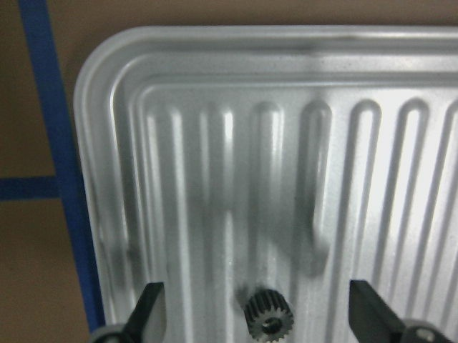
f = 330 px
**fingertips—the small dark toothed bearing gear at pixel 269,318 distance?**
That's about 1.4 centimetres.

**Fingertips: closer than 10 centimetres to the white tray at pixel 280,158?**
Yes.

